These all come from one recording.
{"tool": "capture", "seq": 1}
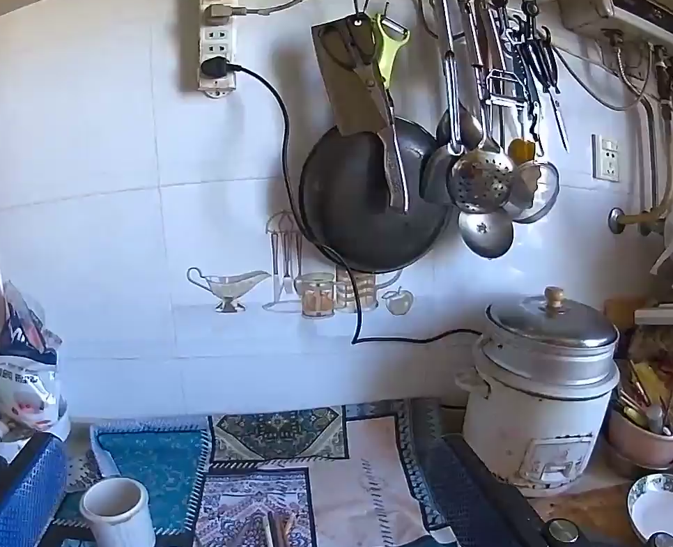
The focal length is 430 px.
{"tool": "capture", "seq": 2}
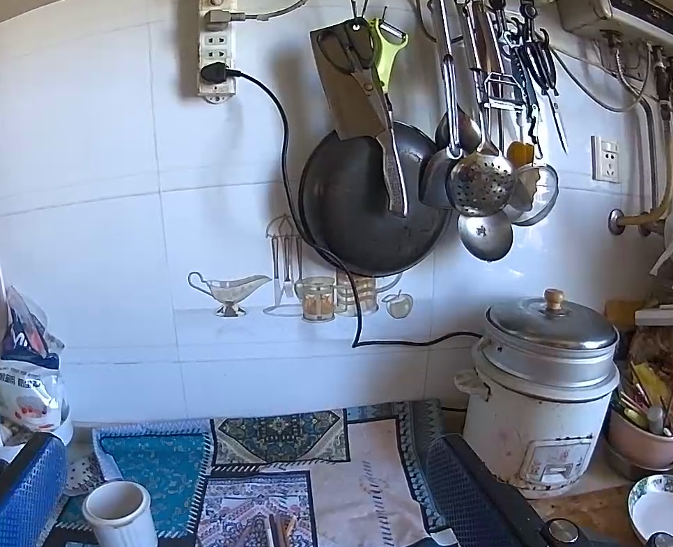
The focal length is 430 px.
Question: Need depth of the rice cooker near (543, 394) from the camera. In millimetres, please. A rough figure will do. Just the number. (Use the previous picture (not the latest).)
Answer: 525

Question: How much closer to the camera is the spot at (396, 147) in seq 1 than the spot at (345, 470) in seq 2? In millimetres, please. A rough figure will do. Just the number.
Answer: 116

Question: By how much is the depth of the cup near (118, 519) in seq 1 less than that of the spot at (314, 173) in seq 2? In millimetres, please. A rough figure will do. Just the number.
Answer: 198

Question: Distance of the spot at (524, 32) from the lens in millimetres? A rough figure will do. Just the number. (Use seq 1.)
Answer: 574

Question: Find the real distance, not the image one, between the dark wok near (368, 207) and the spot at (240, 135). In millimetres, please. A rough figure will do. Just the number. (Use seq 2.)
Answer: 229

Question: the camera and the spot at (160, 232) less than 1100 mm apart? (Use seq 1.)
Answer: Yes

